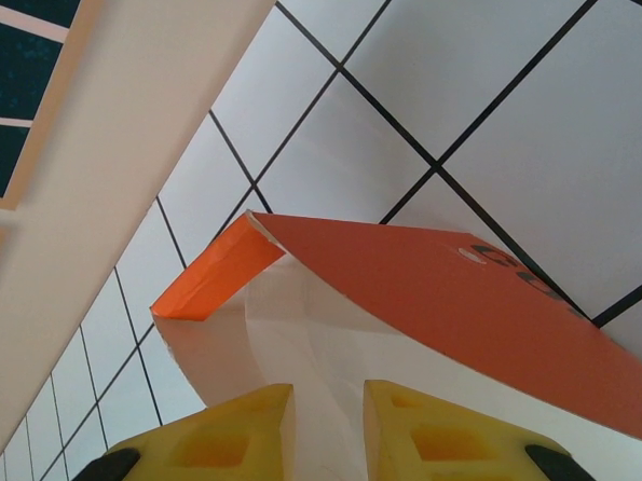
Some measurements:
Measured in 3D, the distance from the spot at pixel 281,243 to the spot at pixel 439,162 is 14.7 cm.
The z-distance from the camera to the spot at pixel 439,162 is 21.6 cm.
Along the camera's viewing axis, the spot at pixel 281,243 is 9.2 cm out.
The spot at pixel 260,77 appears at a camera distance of 32.1 cm.
